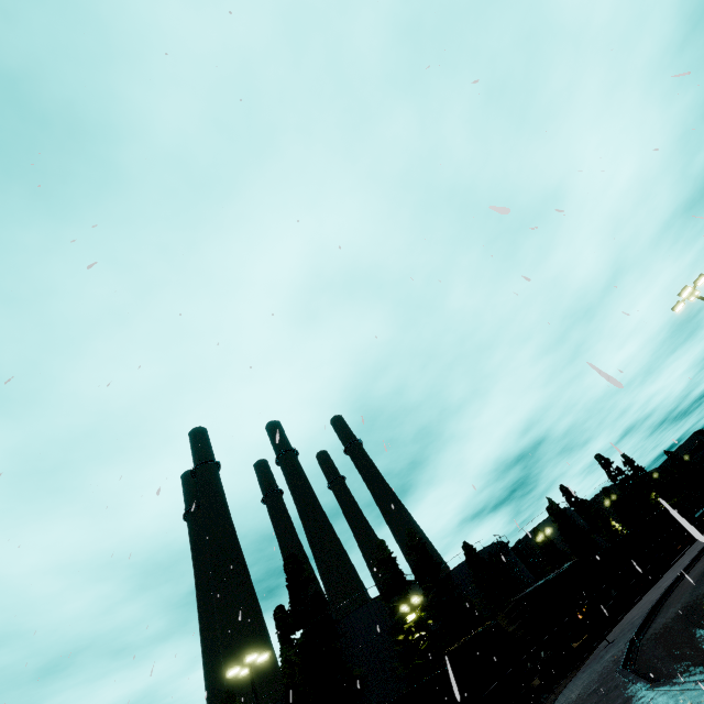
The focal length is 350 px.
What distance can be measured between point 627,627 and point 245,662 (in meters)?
24.9

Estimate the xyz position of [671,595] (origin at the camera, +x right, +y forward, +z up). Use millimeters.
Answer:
(21802, 24016, -16623)

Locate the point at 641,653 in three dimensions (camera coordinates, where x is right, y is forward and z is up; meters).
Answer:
(13.78, 16.73, -14.35)

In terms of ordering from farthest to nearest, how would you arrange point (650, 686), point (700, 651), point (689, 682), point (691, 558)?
point (691, 558) > point (700, 651) > point (650, 686) > point (689, 682)

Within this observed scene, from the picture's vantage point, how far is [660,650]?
14945mm

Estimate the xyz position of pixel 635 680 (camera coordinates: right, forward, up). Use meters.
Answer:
(9.99, 12.41, -11.58)

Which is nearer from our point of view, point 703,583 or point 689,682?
point 689,682

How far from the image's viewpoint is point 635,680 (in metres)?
12.4

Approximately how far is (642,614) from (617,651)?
6.67 metres

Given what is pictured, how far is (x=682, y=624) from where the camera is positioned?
52.7 feet

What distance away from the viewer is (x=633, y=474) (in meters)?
79.9

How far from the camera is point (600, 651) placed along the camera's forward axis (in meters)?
23.2

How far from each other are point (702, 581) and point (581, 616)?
7.65 m

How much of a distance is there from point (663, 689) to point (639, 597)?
3325 centimetres

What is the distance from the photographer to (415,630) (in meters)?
32.3

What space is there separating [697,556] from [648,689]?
2886cm

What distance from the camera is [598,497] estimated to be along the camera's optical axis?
75.0 metres

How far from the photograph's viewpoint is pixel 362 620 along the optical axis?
123 feet

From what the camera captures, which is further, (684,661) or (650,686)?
(684,661)

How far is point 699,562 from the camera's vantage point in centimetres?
2781

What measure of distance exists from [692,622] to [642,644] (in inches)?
186

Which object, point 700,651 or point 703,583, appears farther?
point 703,583

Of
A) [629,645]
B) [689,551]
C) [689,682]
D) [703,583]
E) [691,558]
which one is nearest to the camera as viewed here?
[689,682]
